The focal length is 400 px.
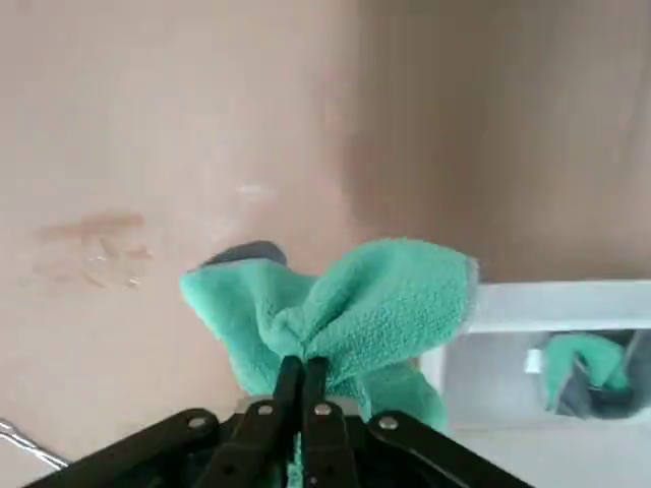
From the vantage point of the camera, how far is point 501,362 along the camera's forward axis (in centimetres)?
48.5

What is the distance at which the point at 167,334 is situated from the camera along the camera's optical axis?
474mm

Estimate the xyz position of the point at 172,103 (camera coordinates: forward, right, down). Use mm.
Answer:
(359, -142, -134)

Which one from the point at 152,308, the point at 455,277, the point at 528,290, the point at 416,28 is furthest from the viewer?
the point at 152,308

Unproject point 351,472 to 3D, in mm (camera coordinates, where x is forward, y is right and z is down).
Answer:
(77, 5, 44)

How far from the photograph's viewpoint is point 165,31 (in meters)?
0.334

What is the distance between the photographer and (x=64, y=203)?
15.81 inches

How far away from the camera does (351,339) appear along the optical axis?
14.6cm

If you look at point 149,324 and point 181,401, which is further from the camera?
point 181,401

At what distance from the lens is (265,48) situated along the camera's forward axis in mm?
339

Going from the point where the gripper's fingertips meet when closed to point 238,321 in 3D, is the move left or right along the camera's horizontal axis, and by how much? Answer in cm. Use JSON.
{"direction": "left", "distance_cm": 3.2}

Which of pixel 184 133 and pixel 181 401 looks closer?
pixel 184 133

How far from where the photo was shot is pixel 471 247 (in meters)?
0.422

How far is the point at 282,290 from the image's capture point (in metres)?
0.178

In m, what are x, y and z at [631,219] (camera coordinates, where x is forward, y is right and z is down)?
(0.407, 0.317, -0.032)

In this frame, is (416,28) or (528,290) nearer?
(416,28)

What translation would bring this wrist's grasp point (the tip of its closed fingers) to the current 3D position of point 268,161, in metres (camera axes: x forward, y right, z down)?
(0.226, -0.049, -0.136)

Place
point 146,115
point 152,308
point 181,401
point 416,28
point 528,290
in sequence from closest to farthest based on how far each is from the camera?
point 416,28, point 146,115, point 528,290, point 152,308, point 181,401

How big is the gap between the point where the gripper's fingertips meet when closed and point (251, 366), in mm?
29

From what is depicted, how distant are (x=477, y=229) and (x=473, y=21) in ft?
0.634

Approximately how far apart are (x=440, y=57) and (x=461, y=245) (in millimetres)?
187

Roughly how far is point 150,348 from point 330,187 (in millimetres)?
300

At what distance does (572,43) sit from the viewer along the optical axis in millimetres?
337

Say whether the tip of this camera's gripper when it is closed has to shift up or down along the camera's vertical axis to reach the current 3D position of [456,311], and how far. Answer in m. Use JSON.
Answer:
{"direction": "up", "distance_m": 0.028}

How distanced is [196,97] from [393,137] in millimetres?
184

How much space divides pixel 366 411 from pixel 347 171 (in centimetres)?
27.8

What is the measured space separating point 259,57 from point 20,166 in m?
0.261
